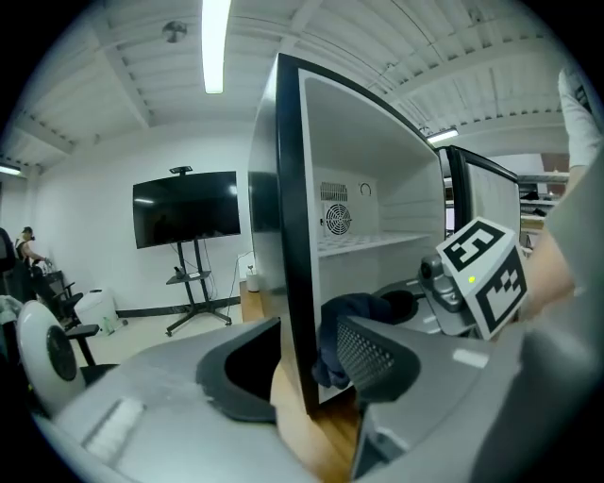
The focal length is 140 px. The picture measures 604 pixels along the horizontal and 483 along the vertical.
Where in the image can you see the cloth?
(352,310)

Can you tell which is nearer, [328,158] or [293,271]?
[293,271]

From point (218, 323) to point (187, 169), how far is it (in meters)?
1.872

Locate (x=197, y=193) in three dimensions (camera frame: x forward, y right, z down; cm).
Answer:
(125.0, -115.9, -55.5)

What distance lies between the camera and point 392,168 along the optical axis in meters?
0.341

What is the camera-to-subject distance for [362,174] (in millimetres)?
393

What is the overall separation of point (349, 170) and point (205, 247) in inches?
76.42

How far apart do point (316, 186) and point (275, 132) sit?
9.72 inches

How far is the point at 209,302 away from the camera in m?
1.686

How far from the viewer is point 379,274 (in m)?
0.462

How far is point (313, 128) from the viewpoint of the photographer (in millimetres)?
187

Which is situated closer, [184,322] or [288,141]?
[288,141]

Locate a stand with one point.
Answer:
(194, 280)

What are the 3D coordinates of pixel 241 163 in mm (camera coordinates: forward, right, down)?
(1764, -938, -1176)

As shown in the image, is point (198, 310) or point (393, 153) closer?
point (393, 153)

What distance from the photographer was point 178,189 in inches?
45.60

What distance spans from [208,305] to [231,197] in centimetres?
147.4

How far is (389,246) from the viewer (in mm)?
420

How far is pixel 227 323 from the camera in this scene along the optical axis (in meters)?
1.464
